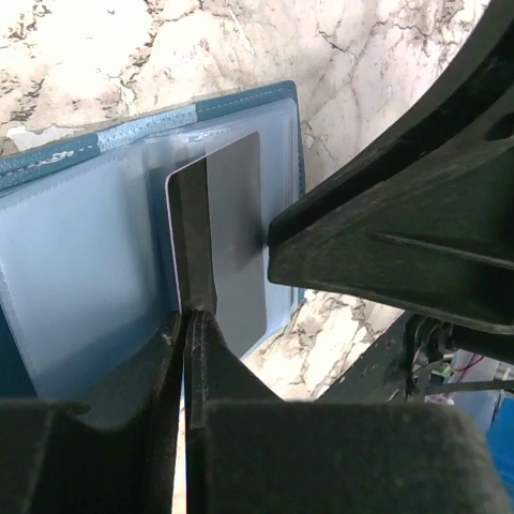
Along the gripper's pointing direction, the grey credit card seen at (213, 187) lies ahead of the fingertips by 1.3 inches.
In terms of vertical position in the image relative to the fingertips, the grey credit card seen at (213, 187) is further up.
